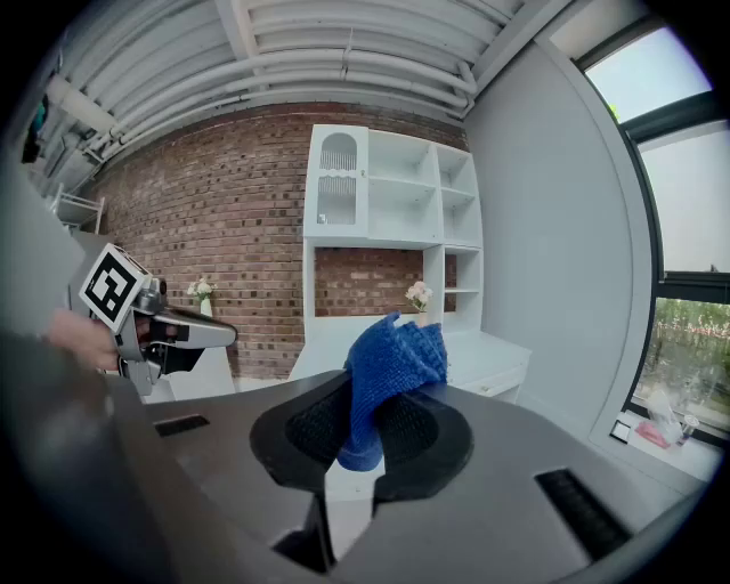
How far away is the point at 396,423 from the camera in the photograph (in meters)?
0.07

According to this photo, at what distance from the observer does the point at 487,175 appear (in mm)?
986

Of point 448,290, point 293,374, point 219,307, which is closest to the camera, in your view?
point 293,374

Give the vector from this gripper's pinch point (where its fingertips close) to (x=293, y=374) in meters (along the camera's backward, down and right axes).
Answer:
(-0.416, 0.243, -0.242)

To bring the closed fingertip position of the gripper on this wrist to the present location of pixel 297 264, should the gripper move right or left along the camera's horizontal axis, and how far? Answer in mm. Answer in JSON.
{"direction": "left", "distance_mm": 445}

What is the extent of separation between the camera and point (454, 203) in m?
1.02

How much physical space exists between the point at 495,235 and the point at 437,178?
502 millimetres

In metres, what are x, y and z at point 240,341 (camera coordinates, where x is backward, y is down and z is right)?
(-1.027, 0.384, -0.894)

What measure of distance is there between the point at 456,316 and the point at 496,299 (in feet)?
1.03

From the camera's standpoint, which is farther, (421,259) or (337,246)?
(421,259)

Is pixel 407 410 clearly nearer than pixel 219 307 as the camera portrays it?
Yes

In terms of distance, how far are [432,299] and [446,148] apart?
94.9cm

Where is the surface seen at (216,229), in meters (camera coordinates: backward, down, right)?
(-0.957, -0.402, -1.065)

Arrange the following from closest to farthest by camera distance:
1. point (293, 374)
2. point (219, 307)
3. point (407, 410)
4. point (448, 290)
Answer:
point (407, 410) < point (293, 374) < point (448, 290) < point (219, 307)

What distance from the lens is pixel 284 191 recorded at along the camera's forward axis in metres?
1.02

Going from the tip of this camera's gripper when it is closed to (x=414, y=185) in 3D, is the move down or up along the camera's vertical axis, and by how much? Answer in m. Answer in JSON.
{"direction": "up", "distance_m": 0.608}

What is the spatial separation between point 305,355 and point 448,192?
113.1 centimetres

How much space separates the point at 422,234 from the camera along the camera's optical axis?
103.8 cm

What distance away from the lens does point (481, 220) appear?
3.342 ft

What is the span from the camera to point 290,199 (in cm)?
103.2

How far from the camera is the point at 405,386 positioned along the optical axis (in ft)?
0.23

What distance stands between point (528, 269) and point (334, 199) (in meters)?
1.03

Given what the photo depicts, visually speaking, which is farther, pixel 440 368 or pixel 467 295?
pixel 467 295

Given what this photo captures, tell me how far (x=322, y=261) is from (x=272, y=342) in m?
0.65

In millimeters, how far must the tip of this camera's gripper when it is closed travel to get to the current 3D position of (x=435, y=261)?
957

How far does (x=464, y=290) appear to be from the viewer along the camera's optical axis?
3.009ft

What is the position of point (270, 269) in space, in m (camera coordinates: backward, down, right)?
(-1.039, -0.112, -0.628)
